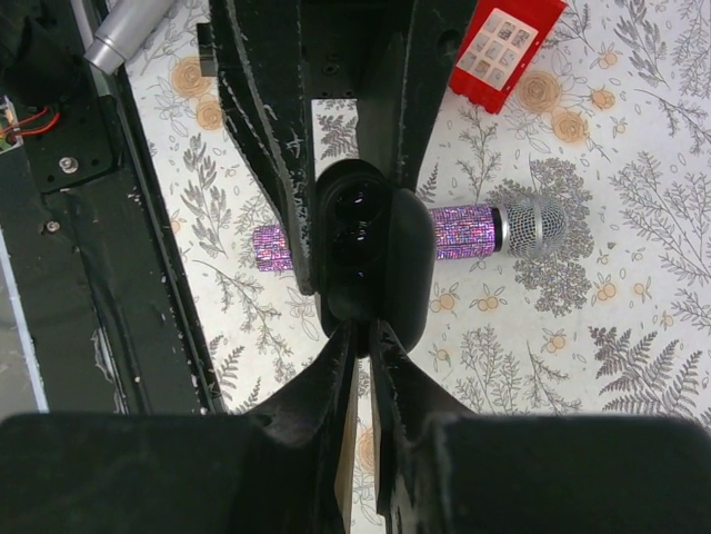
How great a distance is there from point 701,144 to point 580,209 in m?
0.120

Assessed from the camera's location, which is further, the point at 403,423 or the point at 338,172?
the point at 338,172

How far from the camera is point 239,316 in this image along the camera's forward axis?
39.7 cm

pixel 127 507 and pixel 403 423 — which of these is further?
pixel 403 423

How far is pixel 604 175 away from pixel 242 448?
432 mm

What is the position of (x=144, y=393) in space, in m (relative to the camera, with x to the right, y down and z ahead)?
(-0.170, 0.102, 0.390)

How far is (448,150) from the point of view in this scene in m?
0.408

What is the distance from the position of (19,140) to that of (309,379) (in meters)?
0.459

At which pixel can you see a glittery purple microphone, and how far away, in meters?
(462, 233), 0.355 meters

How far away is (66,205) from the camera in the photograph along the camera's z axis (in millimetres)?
414

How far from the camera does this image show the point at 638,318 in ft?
1.244

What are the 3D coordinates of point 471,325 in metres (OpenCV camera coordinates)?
(0.094, 0.047, 0.386)

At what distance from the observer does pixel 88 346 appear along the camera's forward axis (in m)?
0.395

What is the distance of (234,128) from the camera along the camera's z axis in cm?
18.0

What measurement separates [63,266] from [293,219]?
13.27 inches

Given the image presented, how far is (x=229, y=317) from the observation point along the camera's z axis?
397 millimetres

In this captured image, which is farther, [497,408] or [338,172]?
[497,408]

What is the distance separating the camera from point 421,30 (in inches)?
5.21
